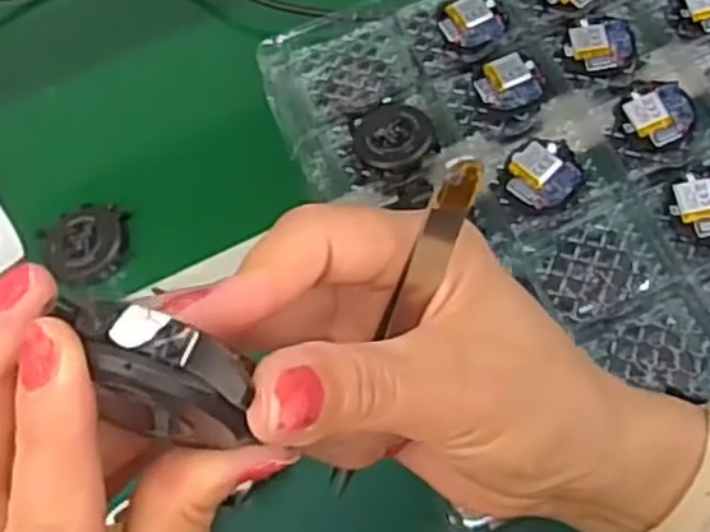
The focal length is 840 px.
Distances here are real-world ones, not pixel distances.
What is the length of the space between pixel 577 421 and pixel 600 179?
25.9 cm

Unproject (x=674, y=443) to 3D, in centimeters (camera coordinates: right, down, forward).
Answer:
(9.1, 5.1, 23.3)

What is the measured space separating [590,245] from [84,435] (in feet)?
1.041

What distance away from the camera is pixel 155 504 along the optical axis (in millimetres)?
189

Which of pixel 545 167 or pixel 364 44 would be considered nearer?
pixel 545 167

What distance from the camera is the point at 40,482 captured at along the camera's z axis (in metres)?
0.165

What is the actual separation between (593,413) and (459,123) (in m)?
0.291

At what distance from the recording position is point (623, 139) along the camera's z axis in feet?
1.461

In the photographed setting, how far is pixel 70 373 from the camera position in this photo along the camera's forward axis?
6.44 inches

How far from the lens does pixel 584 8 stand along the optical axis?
47.7cm

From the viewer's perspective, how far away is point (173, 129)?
3.200ft

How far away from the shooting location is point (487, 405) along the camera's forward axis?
192mm

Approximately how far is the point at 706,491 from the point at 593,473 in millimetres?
44

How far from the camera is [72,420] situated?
0.164m

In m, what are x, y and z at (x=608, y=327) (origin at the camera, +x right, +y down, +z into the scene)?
(0.128, 0.031, 0.413)

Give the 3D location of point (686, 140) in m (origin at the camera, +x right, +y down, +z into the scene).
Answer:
(0.185, -0.069, 0.439)

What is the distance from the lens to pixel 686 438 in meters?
0.236

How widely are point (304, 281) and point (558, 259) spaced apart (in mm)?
269

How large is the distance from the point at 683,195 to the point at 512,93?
0.371 feet
